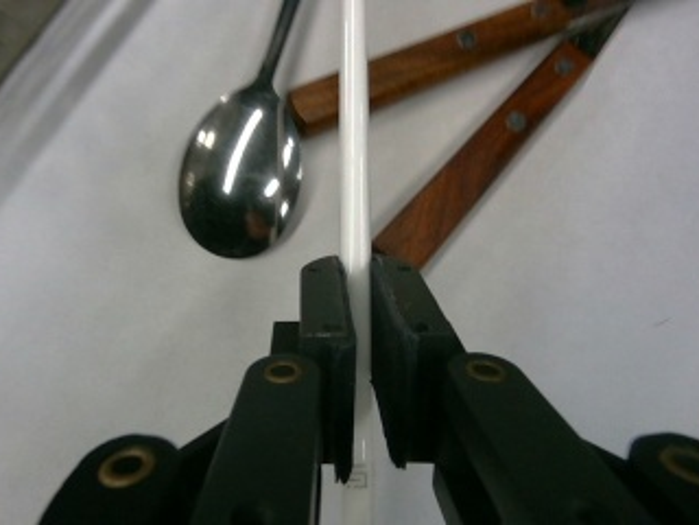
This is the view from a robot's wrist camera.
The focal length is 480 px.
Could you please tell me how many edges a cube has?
Twelve edges
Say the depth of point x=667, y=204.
About 159 mm
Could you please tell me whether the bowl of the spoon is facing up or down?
Facing down
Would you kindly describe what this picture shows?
A black gripper is around a thin white rod, with a shiny spoon and two brown-handled utensils lying on a pale surface beyond it.
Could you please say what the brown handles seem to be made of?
They seem to be made of wood.
